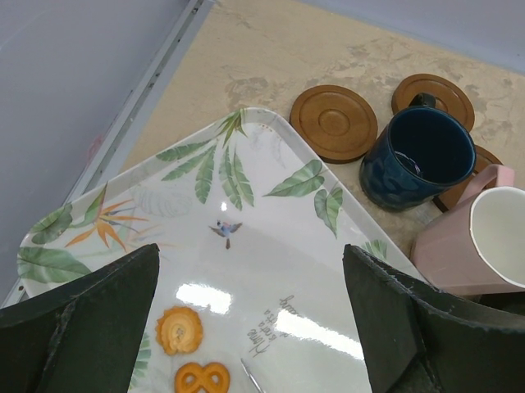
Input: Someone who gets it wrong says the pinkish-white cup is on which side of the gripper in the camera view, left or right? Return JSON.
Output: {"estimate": "left"}
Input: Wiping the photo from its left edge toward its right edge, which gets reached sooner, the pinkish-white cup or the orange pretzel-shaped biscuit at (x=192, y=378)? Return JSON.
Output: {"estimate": "the orange pretzel-shaped biscuit"}
